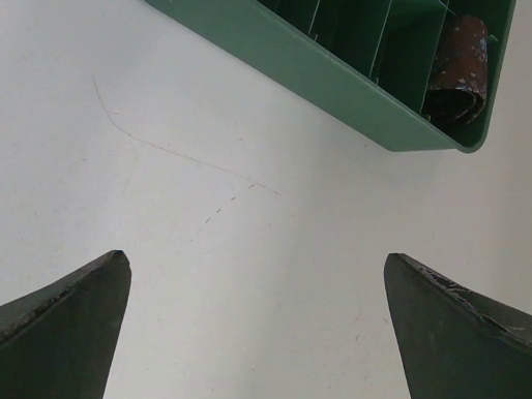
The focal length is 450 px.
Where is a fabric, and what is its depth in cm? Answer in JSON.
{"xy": [455, 97], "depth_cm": 37.5}
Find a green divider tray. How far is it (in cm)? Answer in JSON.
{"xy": [331, 21], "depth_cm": 38.9}
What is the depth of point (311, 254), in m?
0.38
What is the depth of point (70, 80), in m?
0.29
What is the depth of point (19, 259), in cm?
27.0
